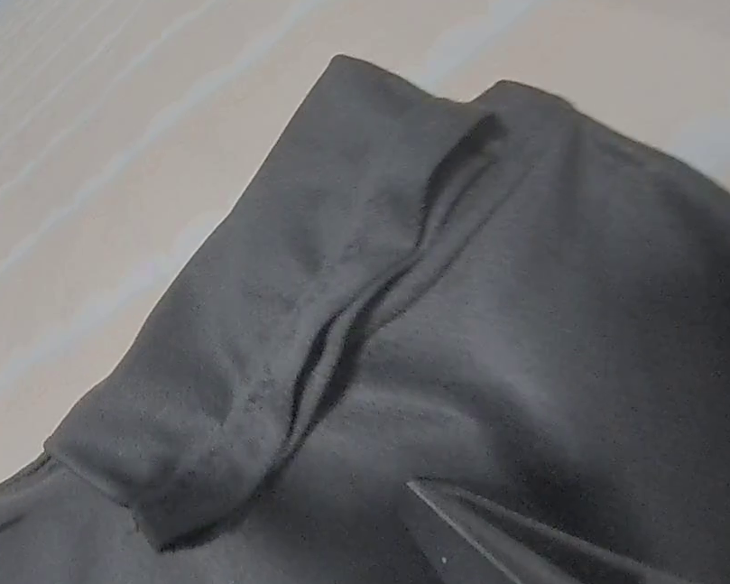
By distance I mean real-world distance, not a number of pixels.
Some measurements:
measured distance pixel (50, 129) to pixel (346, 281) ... 27.3 cm
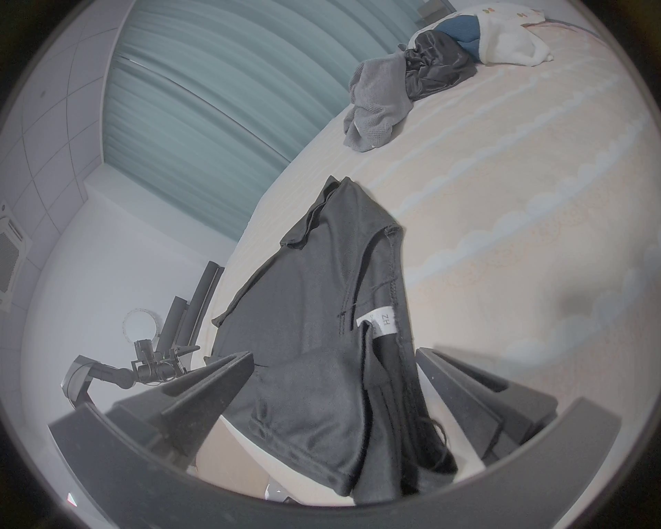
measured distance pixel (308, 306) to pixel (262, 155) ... 170.9 cm
